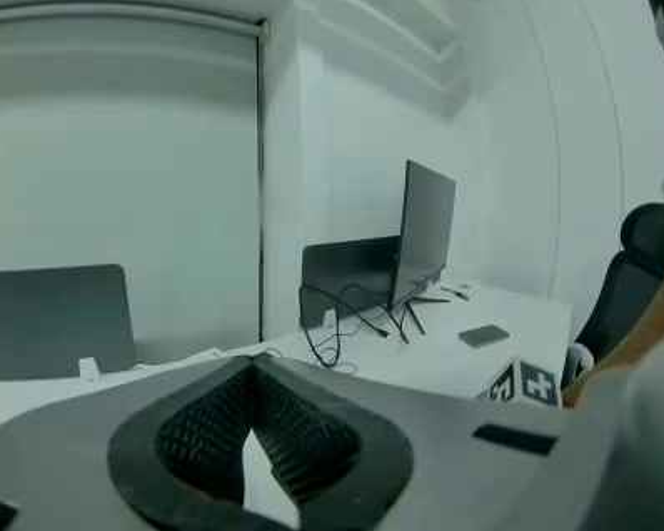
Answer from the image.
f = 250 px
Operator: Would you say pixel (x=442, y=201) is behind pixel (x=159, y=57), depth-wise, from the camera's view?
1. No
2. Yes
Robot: 2. Yes
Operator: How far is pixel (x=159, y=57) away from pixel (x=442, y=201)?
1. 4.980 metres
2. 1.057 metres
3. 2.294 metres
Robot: 2. 1.057 metres
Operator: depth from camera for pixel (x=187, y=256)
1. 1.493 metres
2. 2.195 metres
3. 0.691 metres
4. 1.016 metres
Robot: 3. 0.691 metres
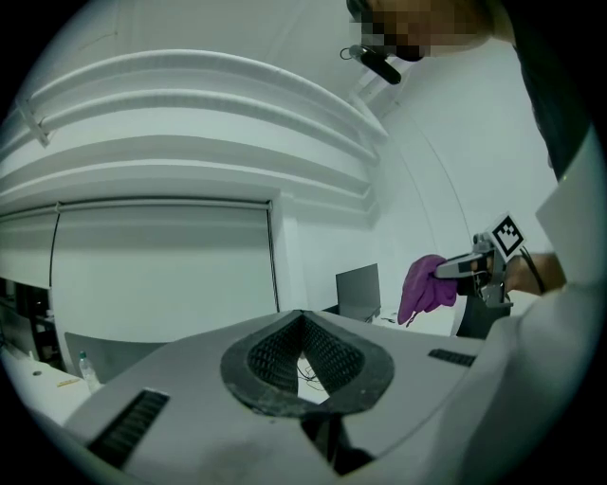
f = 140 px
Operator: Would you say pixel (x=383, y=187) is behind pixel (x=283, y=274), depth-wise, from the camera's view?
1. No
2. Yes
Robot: 2. Yes
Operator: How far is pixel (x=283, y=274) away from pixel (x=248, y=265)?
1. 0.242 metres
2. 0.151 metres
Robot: 1. 0.242 metres
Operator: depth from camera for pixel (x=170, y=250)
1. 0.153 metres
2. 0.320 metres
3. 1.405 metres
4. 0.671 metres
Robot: 4. 0.671 metres
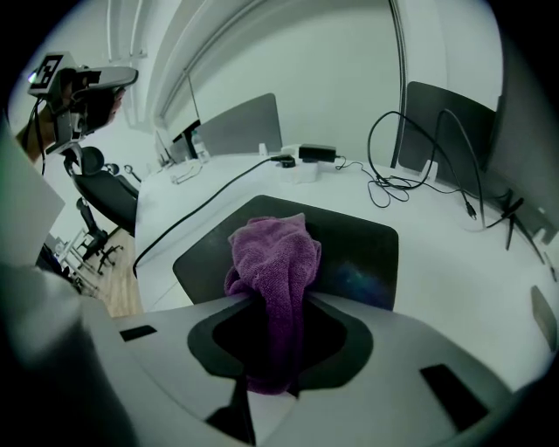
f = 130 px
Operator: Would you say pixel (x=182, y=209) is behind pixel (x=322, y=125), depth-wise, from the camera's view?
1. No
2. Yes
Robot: 1. No
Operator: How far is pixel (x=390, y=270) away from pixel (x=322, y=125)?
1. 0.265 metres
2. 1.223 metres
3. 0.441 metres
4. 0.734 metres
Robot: 4. 0.734 metres
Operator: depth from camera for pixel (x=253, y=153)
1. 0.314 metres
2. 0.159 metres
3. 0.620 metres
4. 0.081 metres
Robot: 3. 0.620 metres
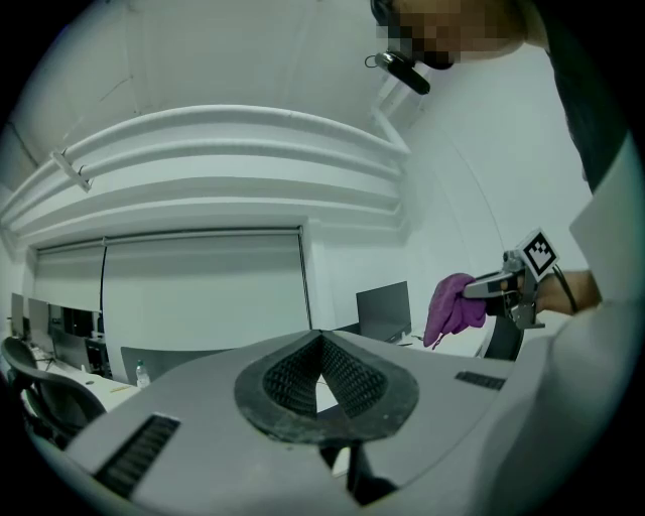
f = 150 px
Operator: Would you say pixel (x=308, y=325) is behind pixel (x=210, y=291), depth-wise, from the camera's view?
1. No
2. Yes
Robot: 2. Yes
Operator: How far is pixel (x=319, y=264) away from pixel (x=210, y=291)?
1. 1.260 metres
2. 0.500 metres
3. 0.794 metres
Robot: 3. 0.794 metres
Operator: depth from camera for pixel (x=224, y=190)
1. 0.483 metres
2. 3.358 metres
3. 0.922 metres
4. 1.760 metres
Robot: 3. 0.922 metres
